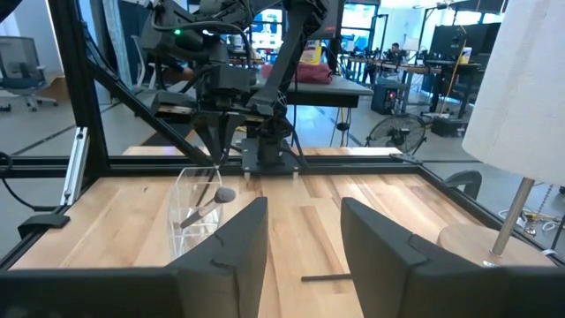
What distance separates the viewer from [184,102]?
40.5 centimetres

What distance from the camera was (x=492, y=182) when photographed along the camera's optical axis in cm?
272.3

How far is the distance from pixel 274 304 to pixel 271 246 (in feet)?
0.342

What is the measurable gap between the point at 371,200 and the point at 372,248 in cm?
52.4

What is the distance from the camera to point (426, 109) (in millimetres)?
4465

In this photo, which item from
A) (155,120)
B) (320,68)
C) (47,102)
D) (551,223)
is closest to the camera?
(155,120)

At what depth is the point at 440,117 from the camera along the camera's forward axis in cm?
396.8

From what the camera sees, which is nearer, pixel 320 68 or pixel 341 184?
pixel 341 184

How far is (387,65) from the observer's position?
4.498 meters

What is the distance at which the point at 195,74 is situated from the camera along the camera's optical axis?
1.369 feet

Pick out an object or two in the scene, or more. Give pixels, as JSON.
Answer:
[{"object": "stick", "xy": [208, 185]}]

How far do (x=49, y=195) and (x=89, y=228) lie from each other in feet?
0.600

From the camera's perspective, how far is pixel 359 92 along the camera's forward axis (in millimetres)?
990

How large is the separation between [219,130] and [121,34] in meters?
5.010

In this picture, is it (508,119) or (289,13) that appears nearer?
(508,119)

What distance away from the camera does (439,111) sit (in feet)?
14.193

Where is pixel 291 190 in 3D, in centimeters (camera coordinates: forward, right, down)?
(60.2, 2.5, 6.2)

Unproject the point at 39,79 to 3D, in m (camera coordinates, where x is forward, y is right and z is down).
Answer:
(3.923, -3.319, -1.130)
